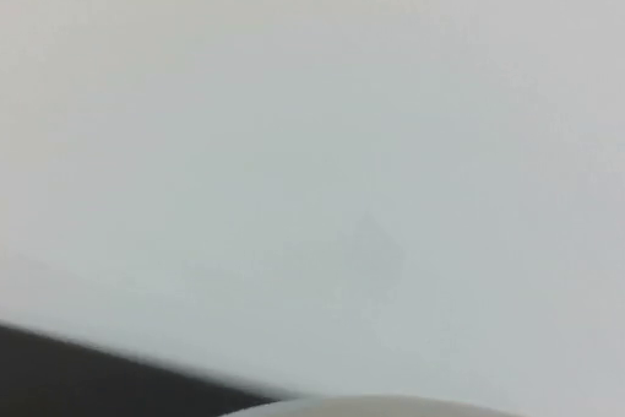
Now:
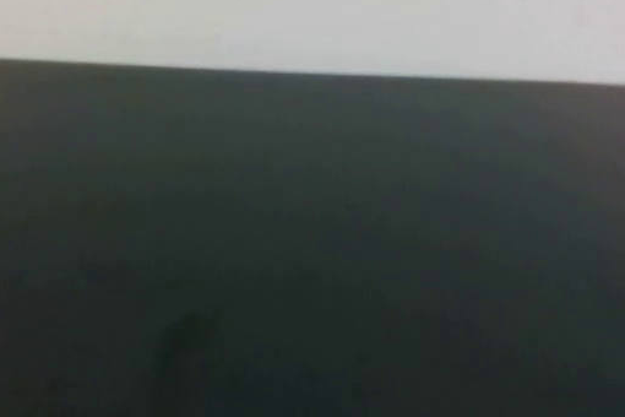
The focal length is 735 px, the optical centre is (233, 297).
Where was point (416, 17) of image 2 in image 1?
out of view
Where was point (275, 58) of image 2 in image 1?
out of view
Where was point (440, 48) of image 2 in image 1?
out of view
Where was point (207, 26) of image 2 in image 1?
out of view
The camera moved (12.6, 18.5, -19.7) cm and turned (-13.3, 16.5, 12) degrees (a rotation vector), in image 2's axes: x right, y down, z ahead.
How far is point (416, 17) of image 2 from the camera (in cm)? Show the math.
In image 1: out of view, so can't triangulate
Estimated depth ~ 55.6 cm
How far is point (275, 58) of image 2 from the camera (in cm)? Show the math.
In image 1: out of view, so can't triangulate
Estimated depth ~ 56.0 cm
